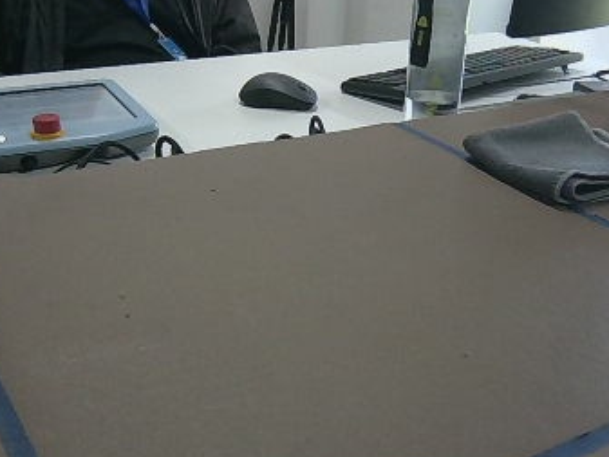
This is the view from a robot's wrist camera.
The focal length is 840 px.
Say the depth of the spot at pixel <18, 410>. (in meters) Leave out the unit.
0.357
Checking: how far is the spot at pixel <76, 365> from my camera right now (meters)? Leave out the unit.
0.389
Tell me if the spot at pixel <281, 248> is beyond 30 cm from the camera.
yes
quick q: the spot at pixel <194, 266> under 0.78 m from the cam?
yes
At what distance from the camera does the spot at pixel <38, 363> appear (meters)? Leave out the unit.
0.390
